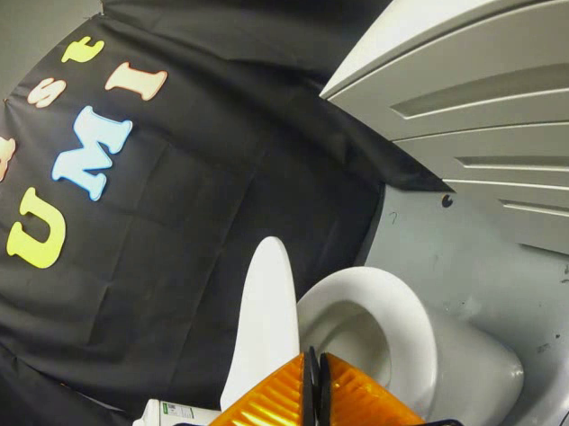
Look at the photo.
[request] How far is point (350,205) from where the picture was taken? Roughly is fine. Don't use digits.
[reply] one hundred twenty-three centimetres
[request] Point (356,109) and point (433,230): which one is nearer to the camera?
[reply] point (356,109)
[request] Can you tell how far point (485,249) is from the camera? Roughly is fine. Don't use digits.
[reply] sixty-five centimetres
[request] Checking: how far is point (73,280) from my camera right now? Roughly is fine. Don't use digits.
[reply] ninety-three centimetres
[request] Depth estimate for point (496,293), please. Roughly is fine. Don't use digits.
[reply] fifty-six centimetres
